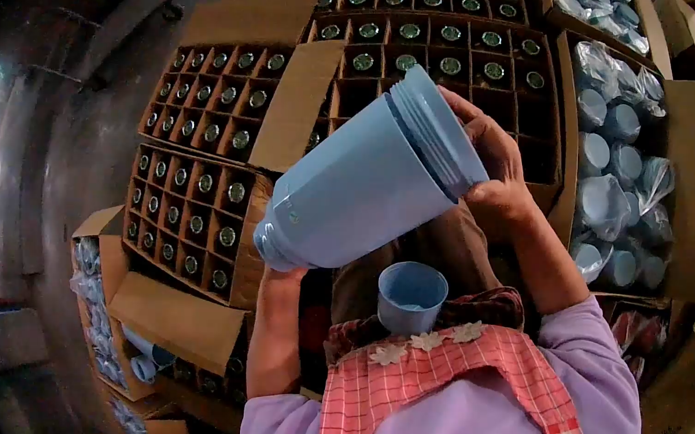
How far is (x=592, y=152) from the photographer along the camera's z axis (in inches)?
18.45

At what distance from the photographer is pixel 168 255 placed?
76.7cm

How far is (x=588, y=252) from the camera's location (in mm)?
466

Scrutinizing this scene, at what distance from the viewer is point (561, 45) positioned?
490 mm

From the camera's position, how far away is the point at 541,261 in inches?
11.17

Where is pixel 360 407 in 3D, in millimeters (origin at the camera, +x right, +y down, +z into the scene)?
(7, 180, 227)

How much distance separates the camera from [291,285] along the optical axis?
37.5cm

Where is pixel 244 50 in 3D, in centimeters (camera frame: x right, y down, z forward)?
(-33.2, -50.8, 73.5)

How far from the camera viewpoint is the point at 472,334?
0.279m

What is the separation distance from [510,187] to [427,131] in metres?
0.096

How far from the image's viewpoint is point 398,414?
204 mm

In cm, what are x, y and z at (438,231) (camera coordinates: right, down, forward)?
(13.0, 2.1, 39.7)

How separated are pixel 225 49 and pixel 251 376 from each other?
2.947 feet

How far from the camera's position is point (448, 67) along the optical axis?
603 mm

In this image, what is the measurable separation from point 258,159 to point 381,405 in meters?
0.615
